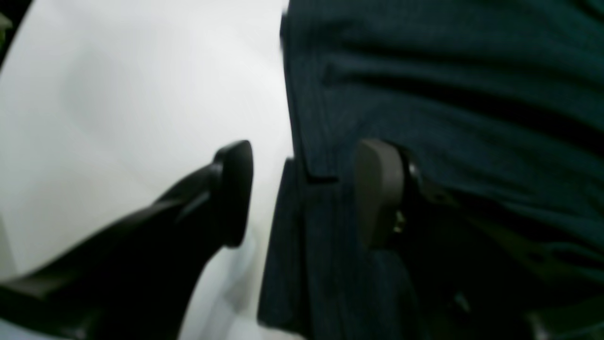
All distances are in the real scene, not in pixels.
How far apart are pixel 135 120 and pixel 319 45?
0.142 metres

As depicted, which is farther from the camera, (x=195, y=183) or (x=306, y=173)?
(x=306, y=173)

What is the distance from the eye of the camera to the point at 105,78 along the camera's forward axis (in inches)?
7.66

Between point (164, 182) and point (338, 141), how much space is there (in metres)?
0.118

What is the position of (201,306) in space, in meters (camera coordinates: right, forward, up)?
(-0.062, 0.149, -0.078)

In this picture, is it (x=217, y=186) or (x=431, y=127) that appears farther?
(x=431, y=127)

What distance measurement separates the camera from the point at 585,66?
16.1 cm

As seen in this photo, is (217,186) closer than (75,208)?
Yes

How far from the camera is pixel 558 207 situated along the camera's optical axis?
0.471 feet

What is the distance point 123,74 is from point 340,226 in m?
0.197

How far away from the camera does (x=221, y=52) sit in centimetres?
19.0

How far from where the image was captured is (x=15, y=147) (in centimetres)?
18.7

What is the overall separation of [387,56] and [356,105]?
0.042 meters

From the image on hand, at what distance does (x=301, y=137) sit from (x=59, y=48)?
0.218 m

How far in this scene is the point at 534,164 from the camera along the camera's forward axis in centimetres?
15.1

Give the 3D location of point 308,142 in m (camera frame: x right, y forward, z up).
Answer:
(0.001, 0.166, 0.019)

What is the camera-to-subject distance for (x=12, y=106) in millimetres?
197

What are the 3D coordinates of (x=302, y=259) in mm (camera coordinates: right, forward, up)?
(-3, 149, -50)

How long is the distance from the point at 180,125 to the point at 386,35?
0.157 metres

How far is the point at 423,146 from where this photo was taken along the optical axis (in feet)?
0.523

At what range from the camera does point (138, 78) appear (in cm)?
19.1
